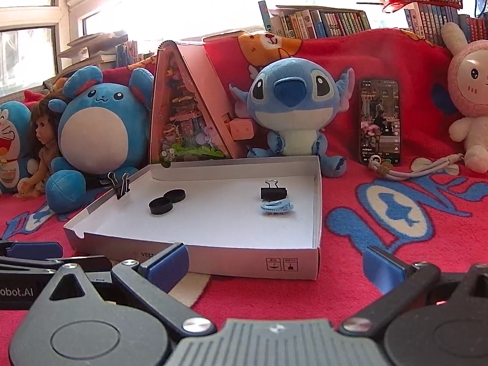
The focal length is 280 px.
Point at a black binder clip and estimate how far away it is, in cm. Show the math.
Location: (272, 193)
Edge pixels: (261, 190), (286, 190)
Apparent span = 286 - 261 = 25 px
True span ≈ 3.4 cm
Distance = focal length · true span / apparent span = 280 · 3.4 / 25 = 38.1 cm
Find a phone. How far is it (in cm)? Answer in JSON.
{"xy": [379, 94], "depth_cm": 47.2}
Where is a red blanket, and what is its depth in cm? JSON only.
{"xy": [455, 218], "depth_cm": 27.8}
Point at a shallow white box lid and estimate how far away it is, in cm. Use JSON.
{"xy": [226, 233], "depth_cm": 30.7}
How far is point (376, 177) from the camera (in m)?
0.413
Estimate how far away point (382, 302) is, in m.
0.065
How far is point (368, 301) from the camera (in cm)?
19.8
